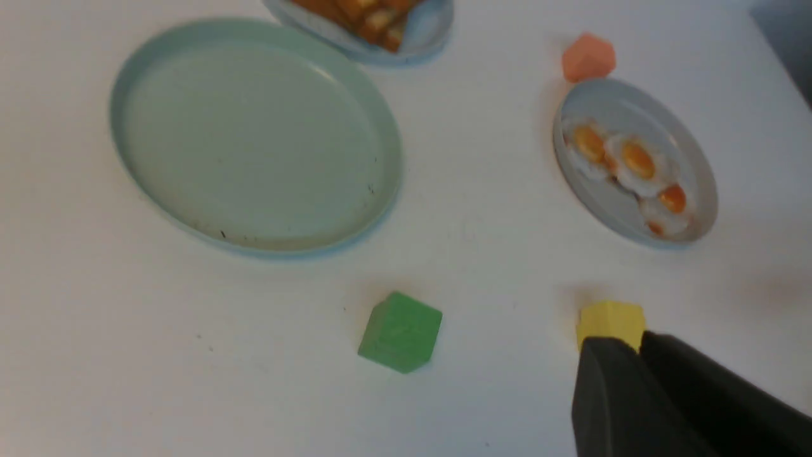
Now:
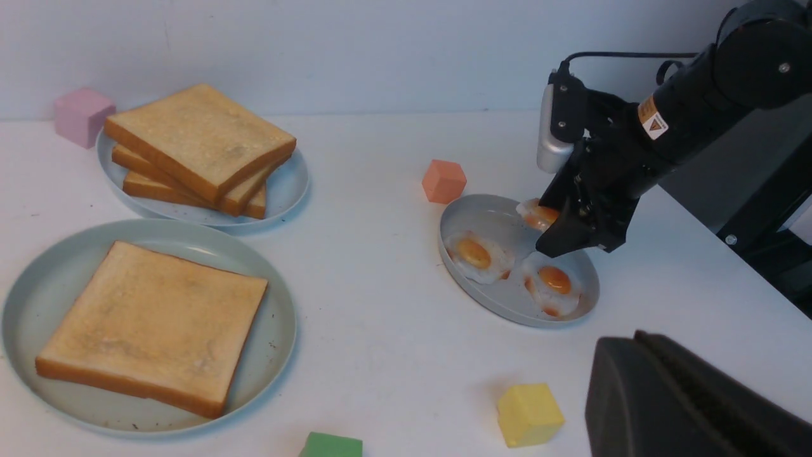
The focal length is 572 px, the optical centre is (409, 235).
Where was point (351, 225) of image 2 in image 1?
[473, 82]
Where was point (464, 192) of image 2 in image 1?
[607, 77]
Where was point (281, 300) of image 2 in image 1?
[388, 145]
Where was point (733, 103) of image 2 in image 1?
moved
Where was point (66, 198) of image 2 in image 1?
out of view
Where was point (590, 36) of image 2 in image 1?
out of view
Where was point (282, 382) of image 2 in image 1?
[371, 230]
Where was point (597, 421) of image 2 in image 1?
on the gripper
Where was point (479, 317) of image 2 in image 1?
[584, 217]
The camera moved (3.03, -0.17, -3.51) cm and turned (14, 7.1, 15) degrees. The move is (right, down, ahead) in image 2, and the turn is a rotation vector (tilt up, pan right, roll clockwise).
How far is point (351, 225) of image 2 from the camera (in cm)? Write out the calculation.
In image 1: (473, 82)
Lens distortion: small
With the camera's turn undone = (473, 82) rotated by (-14, -7.1, -15) degrees = (379, 222)
Parallax in x = 379 - 351 = 28 px
Pixels from centre = 379 - 409 = -30 px
Depth = (focal length * move right - pixels from centre * move ahead) / parallax = (572 * 3.03 - (-30) * (-3.51)) / 28 = (1733.16 - 105.3) / 28 = 1627.86 / 28 = 58.1 cm
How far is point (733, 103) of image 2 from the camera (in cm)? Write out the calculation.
In image 1: it moved, so can't triangulate
Depth by eye ~ 39.8 cm
